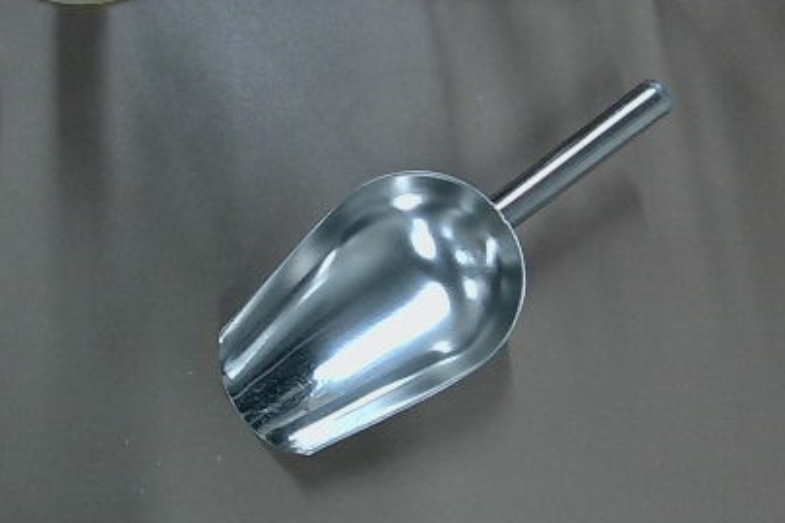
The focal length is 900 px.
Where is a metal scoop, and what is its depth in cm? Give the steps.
Location: (394, 299)
Edges: (246, 421), (654, 82)
Size in the image = sqrt((654 - 246)^2 + (421 - 82)^2) = 530 px
Physical size ≈ 24.2 cm
Depth = focal length * physical size / size in the image = 900 * 24.2 / 530 = 41.1 cm
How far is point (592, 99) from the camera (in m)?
0.465
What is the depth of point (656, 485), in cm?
42.5
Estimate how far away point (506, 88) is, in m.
0.465
